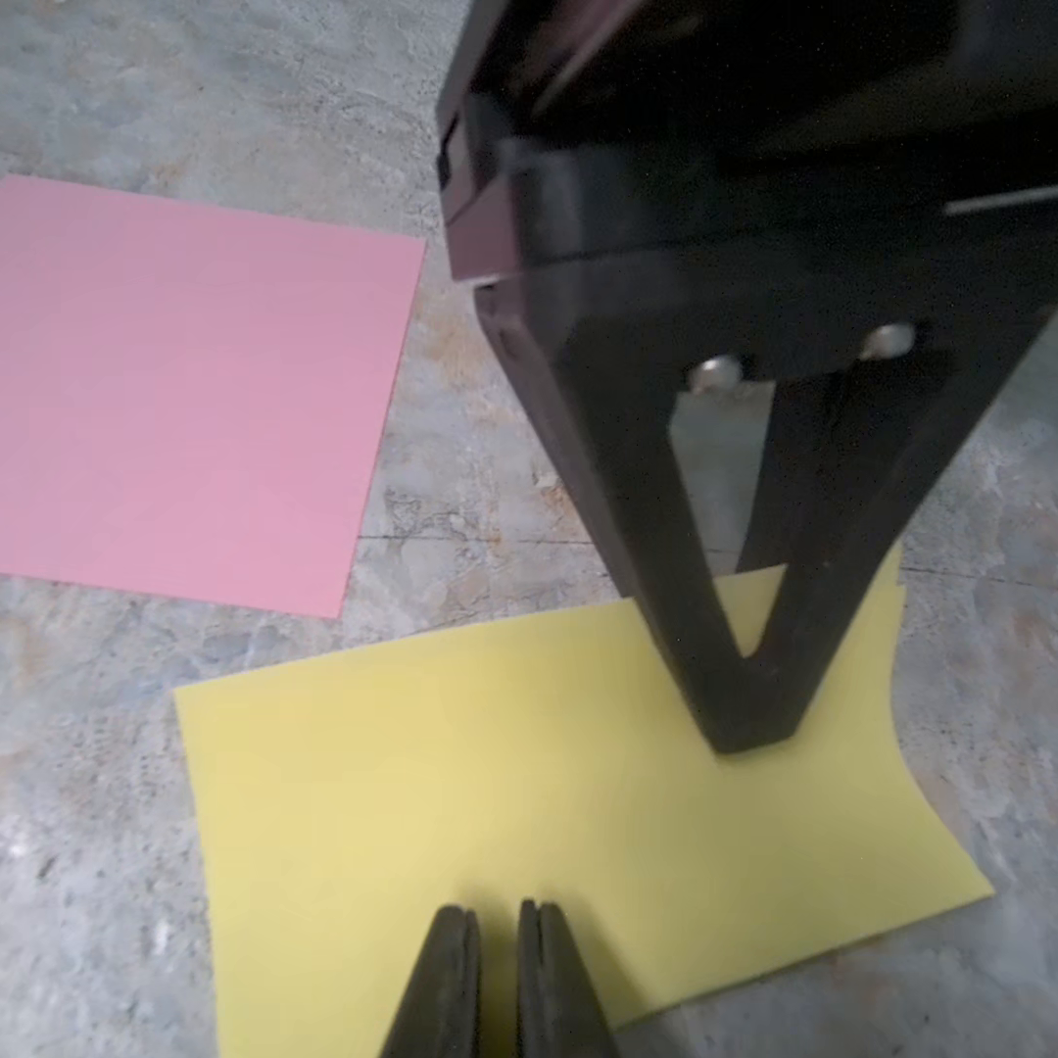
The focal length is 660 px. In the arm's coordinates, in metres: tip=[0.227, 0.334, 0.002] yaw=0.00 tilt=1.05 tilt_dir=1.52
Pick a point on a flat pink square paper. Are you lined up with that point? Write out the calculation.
Flat pink square paper: at (100, 387)
Spot straight below the gripper: (488, 958)
Offset right in the picture ≈ -0.090 m
Offset up in the picture ≈ 0.107 m
Picture right, in the arm's axes = (cos(yaw), sin(yaw)) = (cos(0.00), sin(0.00)) = (1.000, 0.000)
Picture up, in the arm's axes = (-sin(yaw), cos(yaw)) = (0.000, 1.000)
Move = offset right × picture right + offset up × picture up = -0.090 × (1.000, 0.000) + 0.107 × (0.000, 1.000) = (-0.090, 0.107) m
New position = tip + move = (0.227, 0.334) + (-0.090, 0.107) = (0.137, 0.441) m
Distance to move = √((-0.090)² + 0.107²) = 0.140 m
Lined up (within 0.02 m)? 0.140 ≥ 0.02, so no
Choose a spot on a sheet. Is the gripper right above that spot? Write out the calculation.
Sheet: at (443, 795)
Spot straight below the gripper: (488, 958)
Offset right in the picture ≈ -0.008 m
Offset up in the picture ≈ 0.021 m
Picture right, in the arm's axes = (cos(yaw), sin(yaw)) = (cos(0.00), sin(0.00)) = (1.000, 0.000)
Picture up, in the arm's axes = (-sin(yaw), cos(yaw)) = (0.000, 1.000)
Move = offset right × picture right + offset up × picture up = -0.008 × (1.000, 0.000) + 0.021 × (0.000, 1.000) = (-0.008, 0.021) m
New position = tip + move = (0.227, 0.334) + (-0.008, 0.021) = (0.219, 0.355) m
Distance to move = √((-0.008)² + 0.021²) = 0.022 m
Lined up (within 0.02 m)? 0.022 ≥ 0.02, so no
